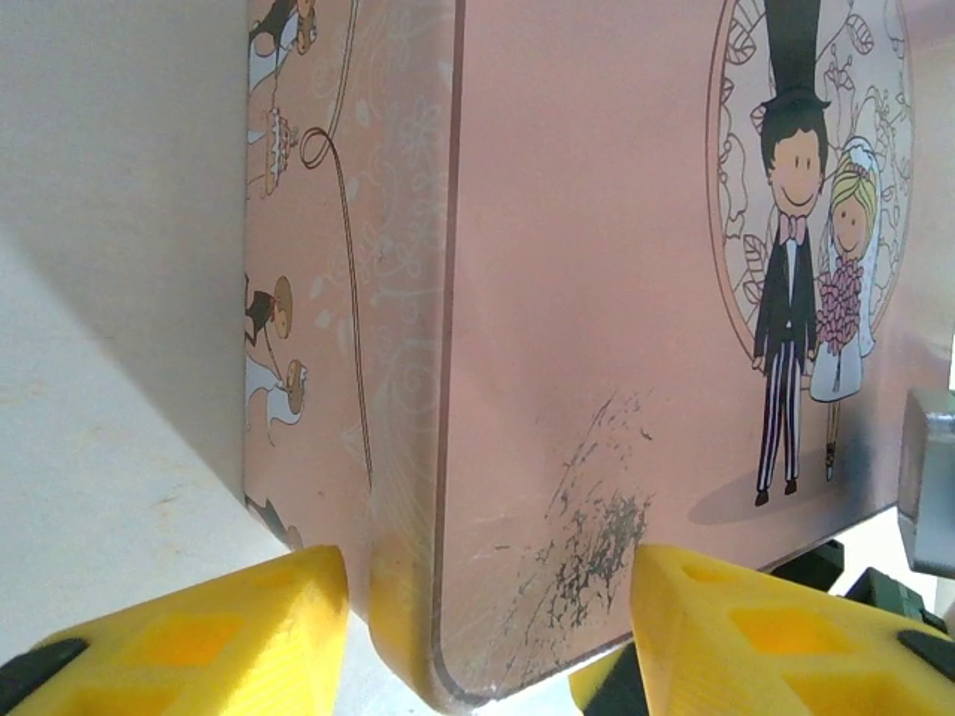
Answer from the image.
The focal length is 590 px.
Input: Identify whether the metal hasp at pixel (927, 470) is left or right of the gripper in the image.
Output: right
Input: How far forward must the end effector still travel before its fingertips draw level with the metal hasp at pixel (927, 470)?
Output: about 2.2 inches
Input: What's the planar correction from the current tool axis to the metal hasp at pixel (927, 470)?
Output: 4.5 inches to the right, 0.9 inches down
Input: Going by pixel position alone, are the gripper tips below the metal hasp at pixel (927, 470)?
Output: yes
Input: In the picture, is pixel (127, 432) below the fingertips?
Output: no
